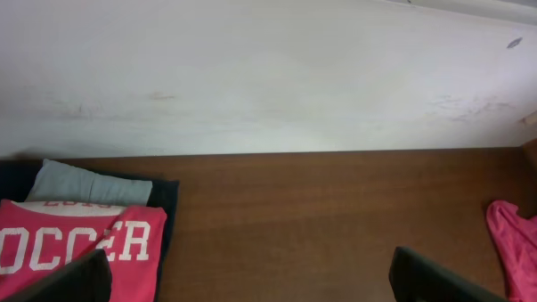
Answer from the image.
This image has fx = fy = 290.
Tell me the along-axis distance from the gripper's tips to the light blue-grey garment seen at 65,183. -> Around 0.271 metres to go.
What's the distance from the claw tips to the red cloth seen at 44,232? -> 0.349 metres in a straight line.
Check whether the light blue-grey garment lies right of the TCP. Answer yes or no. -> No
